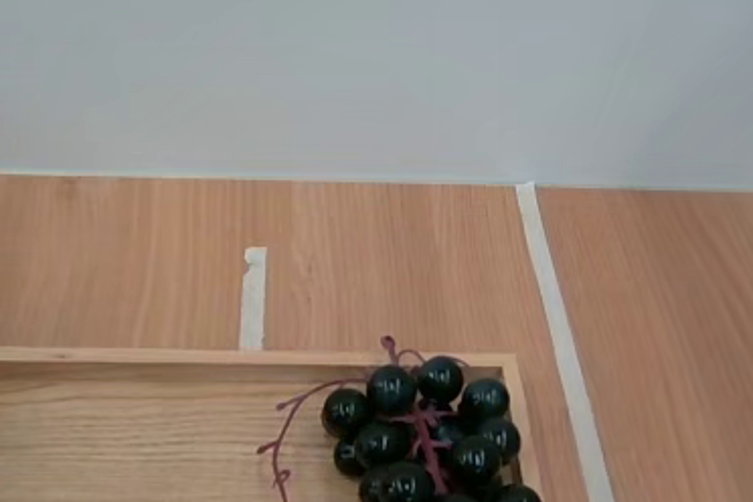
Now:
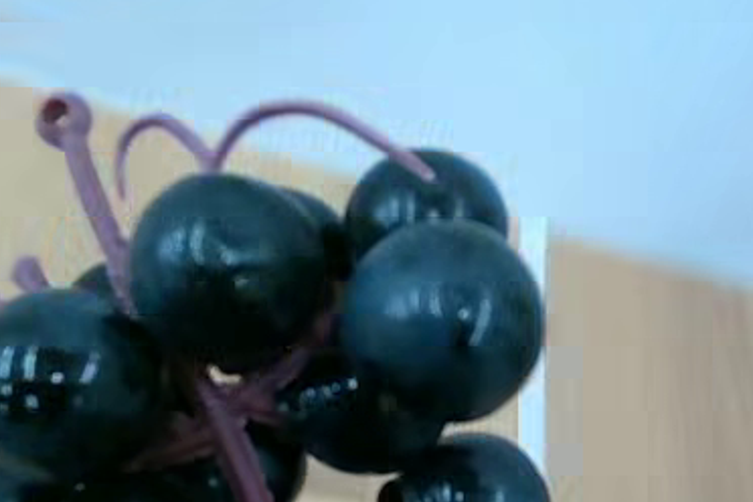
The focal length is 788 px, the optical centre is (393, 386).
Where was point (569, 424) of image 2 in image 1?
[582, 301]
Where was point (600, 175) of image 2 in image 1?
[557, 138]
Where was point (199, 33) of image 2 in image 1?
[278, 116]
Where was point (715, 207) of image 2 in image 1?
[644, 139]
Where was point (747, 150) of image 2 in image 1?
[648, 91]
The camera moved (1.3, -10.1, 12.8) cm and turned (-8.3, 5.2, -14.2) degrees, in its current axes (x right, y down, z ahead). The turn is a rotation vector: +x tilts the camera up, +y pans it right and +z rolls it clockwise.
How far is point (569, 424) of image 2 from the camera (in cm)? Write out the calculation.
Match in image 1: (582, 301)
Lens distortion: small
Corrected for the turn = (582, 301) rotated by (8.3, -5.2, 14.2) degrees = (541, 228)
Parallax in y = 228 - 424 = -196 px
Pixels from centre = 228 - 386 = -158 px
Depth = (focal length * move down - pixels from centre * move ahead) / parallax = (788 * (-10.1) - (-158) * 12.8) / (-196) = (-7958.8 - (-2022.4)) / (-196) = -5936.4 / (-196) = 30.3 cm
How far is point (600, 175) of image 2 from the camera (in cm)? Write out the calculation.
Match in image 1: (557, 138)
Lens distortion: small
Corrected for the turn = (557, 138) rotated by (8.3, -5.2, 14.2) degrees = (563, 55)
Parallax in y = 55 - 175 = -120 px
Pixels from centre = 55 - 386 = -331 px
Depth = (focal length * move down - pixels from centre * move ahead) / parallax = (788 * (-10.1) - (-331) * 12.8) / (-120) = (-7958.8 - (-4236.8)) / (-120) = -3722 / (-120) = 31.0 cm
